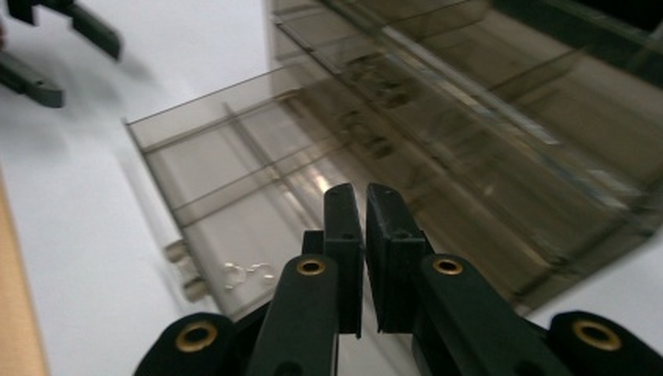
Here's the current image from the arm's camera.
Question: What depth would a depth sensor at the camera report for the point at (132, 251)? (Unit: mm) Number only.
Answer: 194

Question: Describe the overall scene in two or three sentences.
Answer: A black two-fingered gripper points toward a see-through, smoky-tinted plastic organizer on a white surface. One of the organizer's divided drawers is pulled open, with small shiny ring-like items inside. Part of another black gripper-like device shows at the top left, and a tan edge runs along the lower left.

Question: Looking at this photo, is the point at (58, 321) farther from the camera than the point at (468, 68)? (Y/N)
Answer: N

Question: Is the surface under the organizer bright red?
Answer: No, it is white.

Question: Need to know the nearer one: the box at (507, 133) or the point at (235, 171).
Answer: box

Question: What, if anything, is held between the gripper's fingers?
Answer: Nothing appears to be held between the gripper's fingers.

